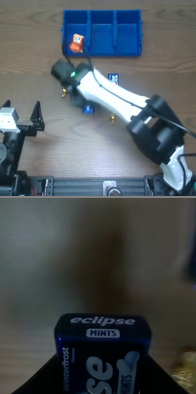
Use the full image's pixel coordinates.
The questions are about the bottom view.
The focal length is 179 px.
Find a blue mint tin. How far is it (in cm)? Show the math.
Position in the image: (102, 334)
Edges: (57, 353), (147, 353)
Apparent size = 147 - 57 = 90 px
Actual size ~ 3.3 cm
Depth = focal length * actual size / apparent size = 179 * 3.3 / 90 = 6.6 cm
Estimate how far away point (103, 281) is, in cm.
13.0
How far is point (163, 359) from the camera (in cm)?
15.5
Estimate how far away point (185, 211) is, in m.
0.120
